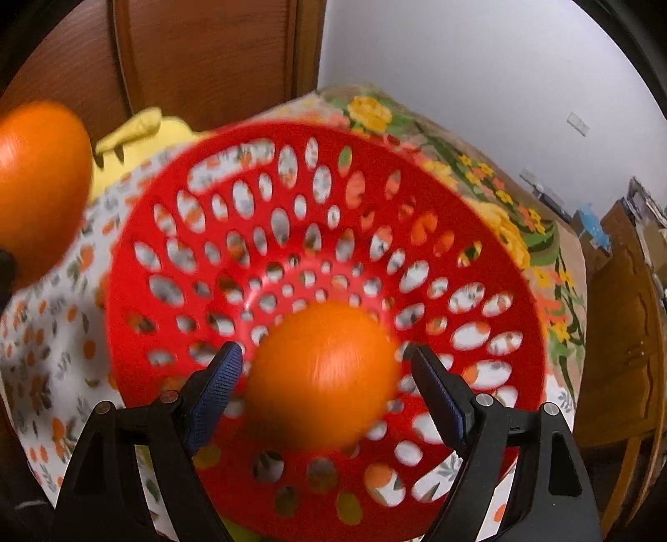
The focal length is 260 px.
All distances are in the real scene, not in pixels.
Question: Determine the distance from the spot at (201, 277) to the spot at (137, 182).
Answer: Roughly 0.244 metres in a straight line.

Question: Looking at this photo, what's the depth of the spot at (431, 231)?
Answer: The camera is 0.183 metres from the spot at (431, 231).

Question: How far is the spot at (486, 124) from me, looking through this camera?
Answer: The camera is 1.299 metres from the spot at (486, 124).

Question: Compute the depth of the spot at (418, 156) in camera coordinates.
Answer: 0.835 metres from the camera.

